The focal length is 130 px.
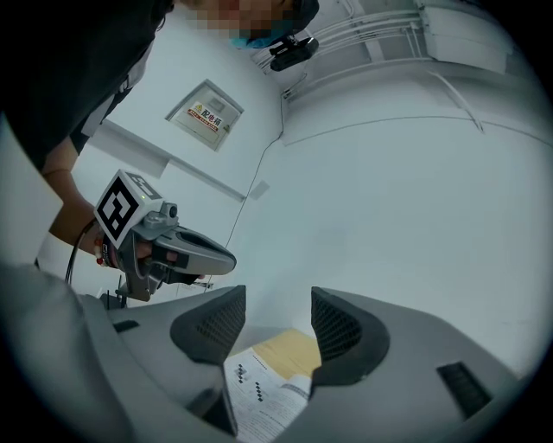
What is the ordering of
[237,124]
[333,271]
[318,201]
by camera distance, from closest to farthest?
1. [333,271]
2. [318,201]
3. [237,124]

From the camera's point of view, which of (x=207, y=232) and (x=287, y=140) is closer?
(x=207, y=232)

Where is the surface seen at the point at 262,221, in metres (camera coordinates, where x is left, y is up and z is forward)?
(0.127, 0.009, 1.035)

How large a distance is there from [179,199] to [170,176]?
0.560 feet

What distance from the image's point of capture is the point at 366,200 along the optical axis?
1.921ft

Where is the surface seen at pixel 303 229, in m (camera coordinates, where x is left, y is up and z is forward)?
(-0.153, -0.045, 0.772)

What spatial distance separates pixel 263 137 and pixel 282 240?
105.3 cm

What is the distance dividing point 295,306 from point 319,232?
430mm

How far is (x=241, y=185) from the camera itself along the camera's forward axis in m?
1.063

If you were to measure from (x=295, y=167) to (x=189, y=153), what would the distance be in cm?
79.3

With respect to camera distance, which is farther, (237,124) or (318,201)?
(237,124)

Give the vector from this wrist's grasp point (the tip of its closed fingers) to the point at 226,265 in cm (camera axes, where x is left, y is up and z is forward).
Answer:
(6.2, -0.5, 5.9)

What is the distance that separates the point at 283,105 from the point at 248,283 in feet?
6.597

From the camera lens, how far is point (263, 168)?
1.143 metres

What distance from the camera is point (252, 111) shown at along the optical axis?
3.456ft

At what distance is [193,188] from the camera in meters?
0.836

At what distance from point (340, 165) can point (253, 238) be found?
816 millimetres

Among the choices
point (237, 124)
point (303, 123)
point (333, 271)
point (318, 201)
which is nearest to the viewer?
point (333, 271)

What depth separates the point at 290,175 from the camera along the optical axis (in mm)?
1009

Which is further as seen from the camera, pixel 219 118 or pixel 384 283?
pixel 219 118

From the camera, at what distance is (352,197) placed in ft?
2.094

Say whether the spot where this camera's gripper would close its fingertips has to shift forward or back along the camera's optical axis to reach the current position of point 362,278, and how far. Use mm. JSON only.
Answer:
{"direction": "forward", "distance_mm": 384}

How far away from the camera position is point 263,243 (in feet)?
3.082

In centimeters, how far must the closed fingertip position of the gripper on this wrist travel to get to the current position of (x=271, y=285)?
75.5

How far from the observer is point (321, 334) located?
3.14 inches

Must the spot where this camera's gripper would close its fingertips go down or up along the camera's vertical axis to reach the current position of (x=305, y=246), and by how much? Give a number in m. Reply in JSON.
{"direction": "down", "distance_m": 0.083}

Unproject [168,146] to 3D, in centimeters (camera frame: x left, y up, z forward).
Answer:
(70.3, 48.6, 62.5)
